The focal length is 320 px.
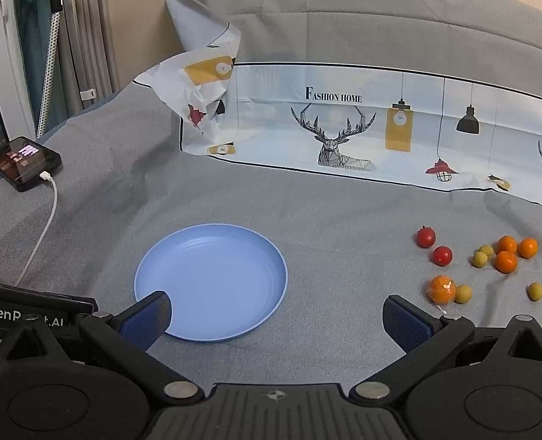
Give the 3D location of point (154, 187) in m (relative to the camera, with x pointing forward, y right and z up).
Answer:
(0.554, -0.208, 0.058)

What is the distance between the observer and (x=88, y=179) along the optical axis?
400 millimetres

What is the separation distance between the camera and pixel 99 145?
437mm

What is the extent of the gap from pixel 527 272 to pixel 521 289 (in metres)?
0.048

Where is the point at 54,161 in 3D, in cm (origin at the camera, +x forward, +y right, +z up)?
(35.3, -28.3, 7.6)

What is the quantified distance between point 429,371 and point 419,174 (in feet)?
2.078

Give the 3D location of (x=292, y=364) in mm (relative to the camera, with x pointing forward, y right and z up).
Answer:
(328, 23, -157)

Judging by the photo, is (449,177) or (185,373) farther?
(449,177)

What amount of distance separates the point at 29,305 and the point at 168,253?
13.10 inches

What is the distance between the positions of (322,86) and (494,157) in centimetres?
43.3

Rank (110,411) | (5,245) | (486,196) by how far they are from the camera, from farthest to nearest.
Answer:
(486,196) > (5,245) > (110,411)

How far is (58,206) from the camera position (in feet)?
1.155

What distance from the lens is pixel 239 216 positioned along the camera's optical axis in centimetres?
52.8

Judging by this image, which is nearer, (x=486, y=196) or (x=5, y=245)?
(x=5, y=245)

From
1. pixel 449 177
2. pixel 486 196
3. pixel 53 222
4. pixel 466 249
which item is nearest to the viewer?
pixel 53 222

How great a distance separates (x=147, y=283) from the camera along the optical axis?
398 mm

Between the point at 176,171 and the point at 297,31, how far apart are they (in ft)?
1.312

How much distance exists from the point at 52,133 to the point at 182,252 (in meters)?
0.302

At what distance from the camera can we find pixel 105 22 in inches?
33.57

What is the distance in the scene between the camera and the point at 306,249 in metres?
0.469

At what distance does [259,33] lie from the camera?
2.123 feet

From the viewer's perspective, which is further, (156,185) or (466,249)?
(156,185)

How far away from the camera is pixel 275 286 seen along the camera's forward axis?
0.403m
